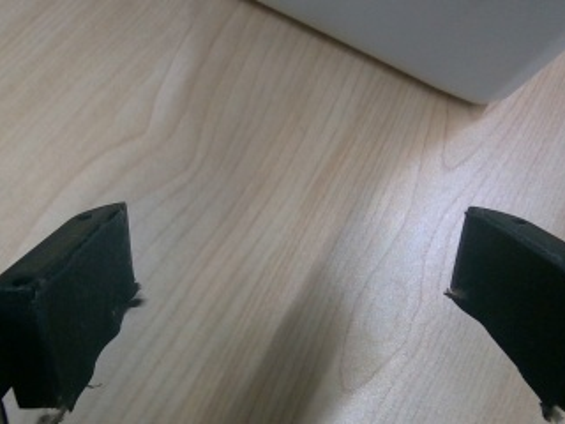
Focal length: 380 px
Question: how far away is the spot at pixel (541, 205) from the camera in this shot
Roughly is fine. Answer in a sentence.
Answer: The image puts the spot at pixel (541, 205) at a depth of 6 in.

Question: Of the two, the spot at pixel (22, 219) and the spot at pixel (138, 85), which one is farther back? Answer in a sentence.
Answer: When the spot at pixel (22, 219) and the spot at pixel (138, 85) are compared by camera distance, the farther is the spot at pixel (138, 85).

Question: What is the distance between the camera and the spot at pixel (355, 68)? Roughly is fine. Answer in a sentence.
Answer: The z-distance from the camera to the spot at pixel (355, 68) is 7 in.

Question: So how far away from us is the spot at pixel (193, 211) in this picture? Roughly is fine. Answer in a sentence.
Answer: Looking through the camera, the spot at pixel (193, 211) is about 6 in away.

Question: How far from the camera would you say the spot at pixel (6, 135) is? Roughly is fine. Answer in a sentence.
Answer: The spot at pixel (6, 135) has a depth from the camera of 6 in.

